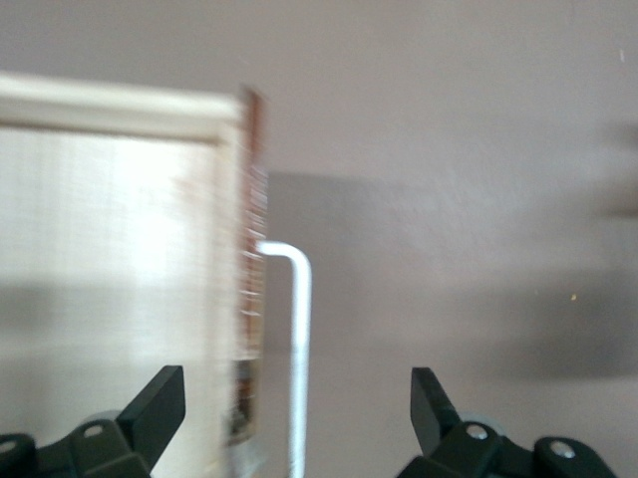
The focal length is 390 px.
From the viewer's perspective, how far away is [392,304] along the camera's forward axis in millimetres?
404

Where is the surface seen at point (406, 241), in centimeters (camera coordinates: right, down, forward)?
(8.8, -0.2, 40.6)

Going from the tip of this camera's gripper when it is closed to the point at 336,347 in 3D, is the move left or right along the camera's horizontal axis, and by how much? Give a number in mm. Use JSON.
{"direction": "right", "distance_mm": 25}

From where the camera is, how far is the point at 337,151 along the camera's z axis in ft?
1.302

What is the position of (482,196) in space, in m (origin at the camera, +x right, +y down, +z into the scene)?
(0.175, -0.051, 0.418)

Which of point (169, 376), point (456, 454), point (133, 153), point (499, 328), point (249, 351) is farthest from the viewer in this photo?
point (499, 328)

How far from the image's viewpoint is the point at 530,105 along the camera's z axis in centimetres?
42.7

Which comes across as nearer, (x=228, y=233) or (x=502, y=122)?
(x=228, y=233)

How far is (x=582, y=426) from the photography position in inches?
17.01

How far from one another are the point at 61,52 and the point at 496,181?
0.455 metres

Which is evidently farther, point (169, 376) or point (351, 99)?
point (351, 99)

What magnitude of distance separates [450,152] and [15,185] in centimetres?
37.9

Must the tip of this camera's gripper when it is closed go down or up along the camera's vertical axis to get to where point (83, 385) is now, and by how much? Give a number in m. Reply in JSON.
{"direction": "down", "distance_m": 0.034}

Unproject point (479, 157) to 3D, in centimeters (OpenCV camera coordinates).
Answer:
(17.2, -9.3, 41.8)

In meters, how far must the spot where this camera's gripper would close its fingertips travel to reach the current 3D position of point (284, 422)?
0.255

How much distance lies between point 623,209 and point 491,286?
0.185 m

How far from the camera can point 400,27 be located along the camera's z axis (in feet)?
1.335

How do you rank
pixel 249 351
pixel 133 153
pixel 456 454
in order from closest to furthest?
pixel 456 454 < pixel 249 351 < pixel 133 153

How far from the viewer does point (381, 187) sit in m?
0.403

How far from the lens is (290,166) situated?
1.280ft

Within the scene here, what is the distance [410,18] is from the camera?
1.340ft

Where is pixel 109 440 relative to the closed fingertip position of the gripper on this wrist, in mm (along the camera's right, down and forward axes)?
(-46, -10, -64)

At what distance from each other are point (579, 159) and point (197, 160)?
416 millimetres

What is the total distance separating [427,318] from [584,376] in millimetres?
201

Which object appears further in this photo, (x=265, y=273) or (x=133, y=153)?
(x=265, y=273)

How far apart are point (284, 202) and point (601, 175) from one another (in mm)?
363

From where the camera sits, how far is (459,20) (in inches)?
16.39
